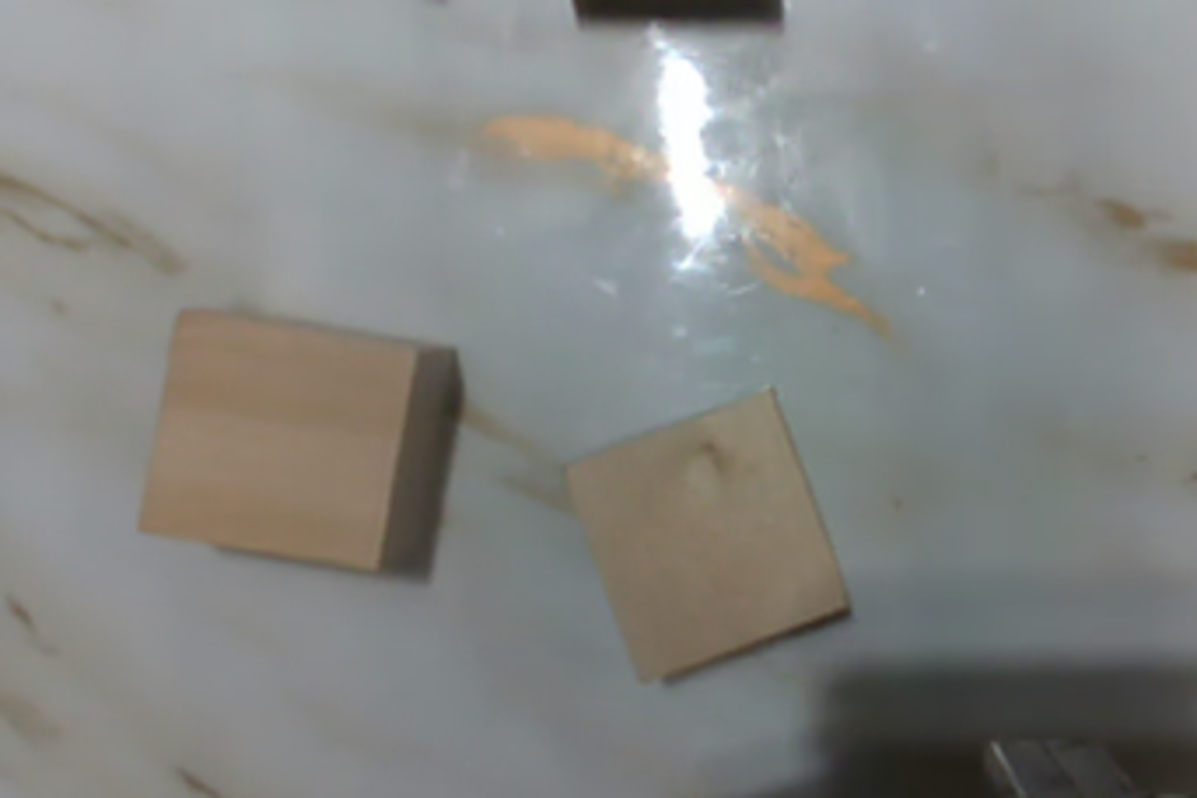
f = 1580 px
estimated width of the block seen at (306, 432) ... 63mm
